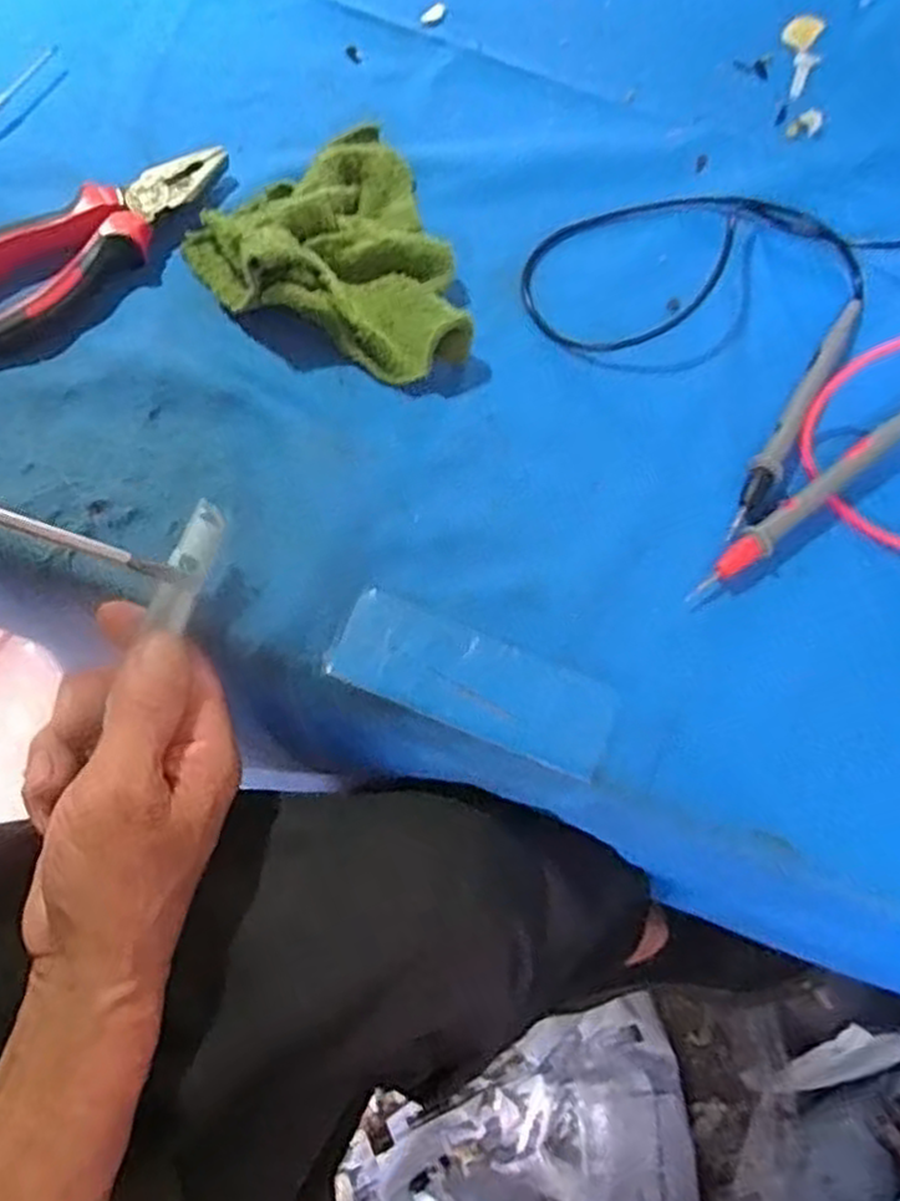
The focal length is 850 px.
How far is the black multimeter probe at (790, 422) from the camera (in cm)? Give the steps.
Endpoints: (852, 298), (739, 535)
Physical size ≈ 11.9 cm
Size in pixels = √((852 - 739)² + (535 - 298)²) = 263 px
Distance from the camera = focal length × physical size / size in pixels = 850 × 11.9 / 263 = 38.5 cm
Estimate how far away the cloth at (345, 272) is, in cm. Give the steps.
Endpoints: (278, 181), (401, 388)
Physical size ≈ 11.3 cm
Size in pixels = √((401 - 278)² + (388 - 181)²) = 241 px
Distance from the camera = focal length × physical size / size in pixels = 850 × 11.3 / 241 = 39.9 cm
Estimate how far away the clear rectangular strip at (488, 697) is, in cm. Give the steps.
Endpoints: (342, 627), (609, 740)
Physical size ≈ 11.7 cm
Size in pixels = √((609 - 342)² + (740 - 627)²) = 290 px
Distance from the camera = focal length × physical size / size in pixels = 850 × 11.7 / 290 = 34.3 cm
